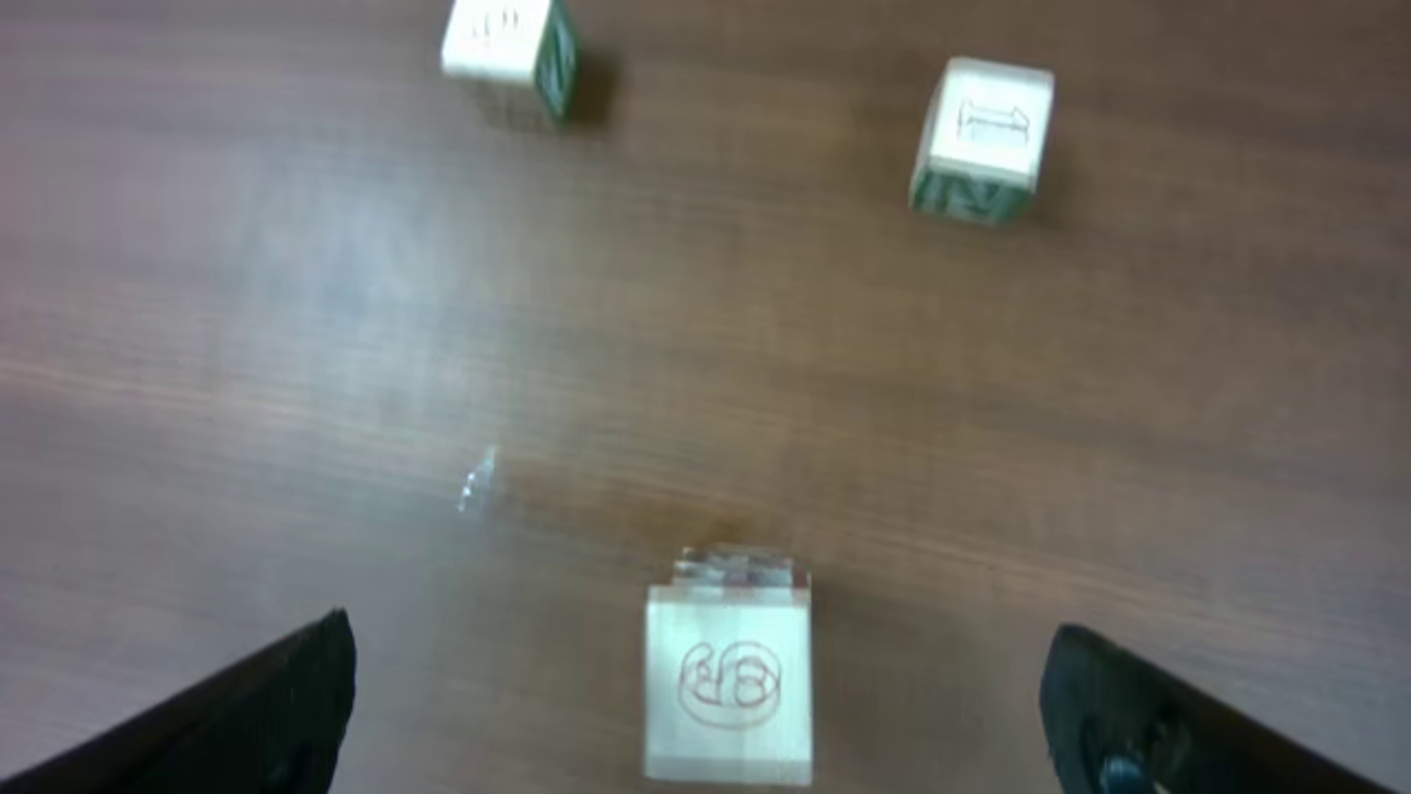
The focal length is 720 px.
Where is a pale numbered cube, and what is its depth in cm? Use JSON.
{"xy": [728, 631], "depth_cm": 12.7}
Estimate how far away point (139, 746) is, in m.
0.061
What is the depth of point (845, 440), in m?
0.219
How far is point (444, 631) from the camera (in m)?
0.223
